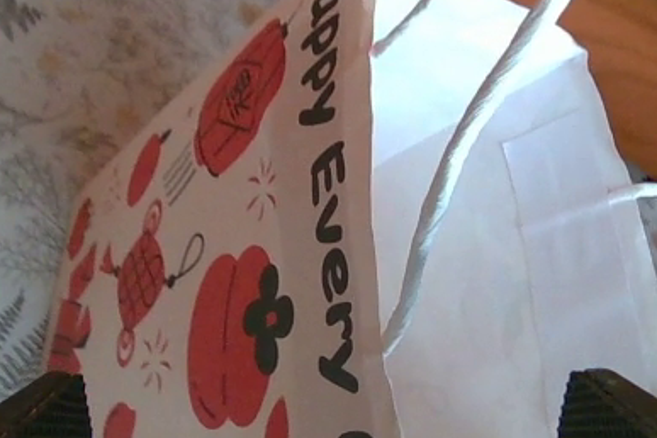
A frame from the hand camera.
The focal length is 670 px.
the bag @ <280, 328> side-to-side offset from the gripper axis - Left 12 millimeters
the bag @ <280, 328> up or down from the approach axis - Down
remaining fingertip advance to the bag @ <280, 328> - 73 millimeters
